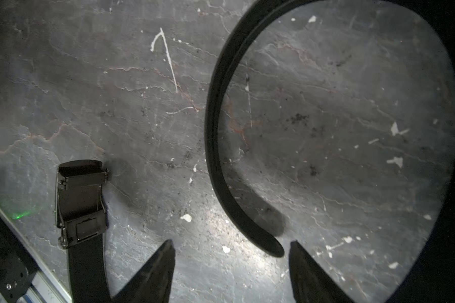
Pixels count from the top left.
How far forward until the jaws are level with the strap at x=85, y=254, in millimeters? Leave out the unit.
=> 62
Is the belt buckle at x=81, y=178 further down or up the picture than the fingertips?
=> up
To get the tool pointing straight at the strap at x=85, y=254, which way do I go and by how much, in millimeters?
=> left: 173 / down: 98
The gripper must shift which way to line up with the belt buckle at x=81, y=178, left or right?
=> left
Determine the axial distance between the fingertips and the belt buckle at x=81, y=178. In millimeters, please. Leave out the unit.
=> 88
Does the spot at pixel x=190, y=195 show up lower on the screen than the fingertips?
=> no
